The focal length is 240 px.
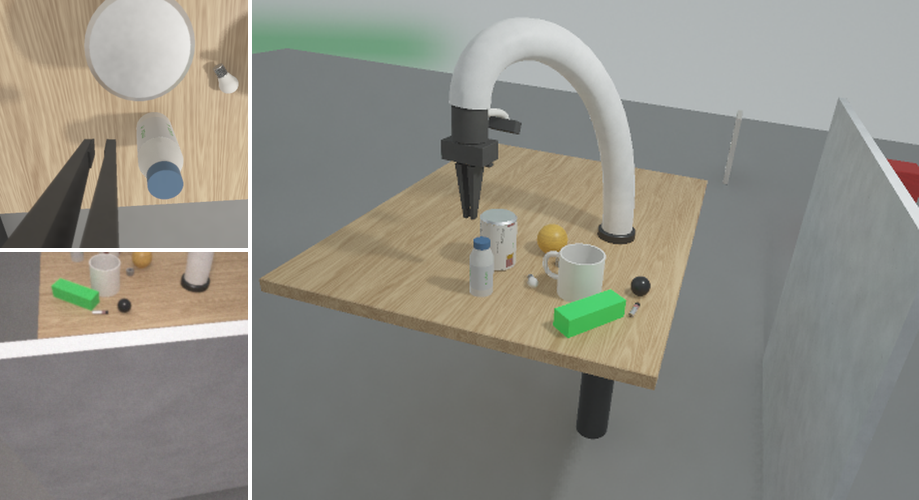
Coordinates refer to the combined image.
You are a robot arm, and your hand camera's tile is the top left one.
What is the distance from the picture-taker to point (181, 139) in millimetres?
307

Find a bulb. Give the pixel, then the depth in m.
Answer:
(225,79), 0.255 m

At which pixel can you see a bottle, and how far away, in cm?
[159, 155], 21.4 cm

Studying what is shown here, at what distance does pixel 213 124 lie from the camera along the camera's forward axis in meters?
0.30

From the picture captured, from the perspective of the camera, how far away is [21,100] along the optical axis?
0.29 m

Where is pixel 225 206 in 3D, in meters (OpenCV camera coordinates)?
(0.474, 0.385, 1.137)

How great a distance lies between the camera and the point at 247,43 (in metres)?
0.26

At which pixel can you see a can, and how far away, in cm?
[139, 44], 15.4 cm

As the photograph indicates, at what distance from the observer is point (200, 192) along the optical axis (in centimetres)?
34.1

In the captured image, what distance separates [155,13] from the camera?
14.6 centimetres

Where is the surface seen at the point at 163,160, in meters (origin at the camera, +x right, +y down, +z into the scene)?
(0.034, 0.031, 0.210)

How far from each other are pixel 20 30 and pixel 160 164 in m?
0.20

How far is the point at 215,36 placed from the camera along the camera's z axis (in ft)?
0.83

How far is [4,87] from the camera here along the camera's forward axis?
0.931 feet
